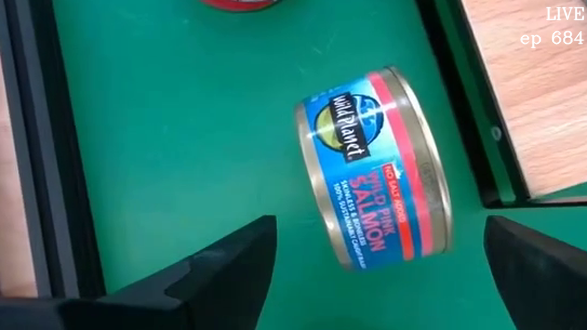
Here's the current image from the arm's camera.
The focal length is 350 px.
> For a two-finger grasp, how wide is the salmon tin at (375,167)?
The salmon tin at (375,167) has a width of 45 millimetres.
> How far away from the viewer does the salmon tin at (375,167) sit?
From the viewpoint of this photo, the salmon tin at (375,167) is 121 millimetres away.
